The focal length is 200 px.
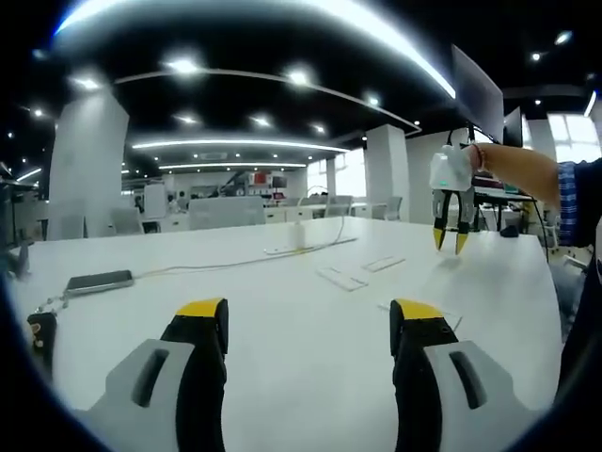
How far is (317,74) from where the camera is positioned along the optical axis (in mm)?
2509

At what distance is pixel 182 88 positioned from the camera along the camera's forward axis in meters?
2.278

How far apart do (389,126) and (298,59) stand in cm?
280.7

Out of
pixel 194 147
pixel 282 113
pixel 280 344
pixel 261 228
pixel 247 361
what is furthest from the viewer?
pixel 194 147

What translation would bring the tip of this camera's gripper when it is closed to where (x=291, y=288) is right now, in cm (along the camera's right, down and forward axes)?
(-2.4, 5.8, 18.2)

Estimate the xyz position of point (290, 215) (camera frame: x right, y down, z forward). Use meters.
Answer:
(-0.259, -0.089, 2.918)

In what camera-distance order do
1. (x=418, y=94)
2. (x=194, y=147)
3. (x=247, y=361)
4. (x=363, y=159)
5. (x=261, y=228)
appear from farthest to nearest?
(x=363, y=159), (x=194, y=147), (x=418, y=94), (x=261, y=228), (x=247, y=361)

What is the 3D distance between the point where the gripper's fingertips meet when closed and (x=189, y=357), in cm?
8.4

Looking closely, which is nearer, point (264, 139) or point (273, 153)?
point (264, 139)

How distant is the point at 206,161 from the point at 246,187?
150.5cm

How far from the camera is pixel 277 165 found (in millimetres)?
5523

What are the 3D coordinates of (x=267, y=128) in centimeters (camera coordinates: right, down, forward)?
(-96.3, -221.6, 433.0)

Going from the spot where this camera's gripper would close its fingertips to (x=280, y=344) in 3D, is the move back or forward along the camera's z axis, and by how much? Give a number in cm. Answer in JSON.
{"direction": "forward", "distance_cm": 4.6}

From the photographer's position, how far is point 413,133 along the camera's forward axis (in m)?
4.338

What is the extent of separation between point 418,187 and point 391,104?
230.6 cm

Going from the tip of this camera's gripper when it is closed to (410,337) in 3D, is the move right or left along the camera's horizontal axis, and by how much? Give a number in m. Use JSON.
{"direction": "right", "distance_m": 0.046}

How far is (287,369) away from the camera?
0.441 ft

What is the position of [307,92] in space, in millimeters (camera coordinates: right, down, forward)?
(-13, -2315, 3051)

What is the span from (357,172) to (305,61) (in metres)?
3.707

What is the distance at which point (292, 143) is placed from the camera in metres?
5.119

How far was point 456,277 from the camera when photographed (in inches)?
10.82

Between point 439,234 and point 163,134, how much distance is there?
5.327 metres

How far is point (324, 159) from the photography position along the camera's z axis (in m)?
5.925

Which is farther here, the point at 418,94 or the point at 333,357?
the point at 418,94

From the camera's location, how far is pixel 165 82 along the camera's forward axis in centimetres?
193.9

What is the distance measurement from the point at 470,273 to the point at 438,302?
147mm

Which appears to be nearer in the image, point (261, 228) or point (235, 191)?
point (261, 228)
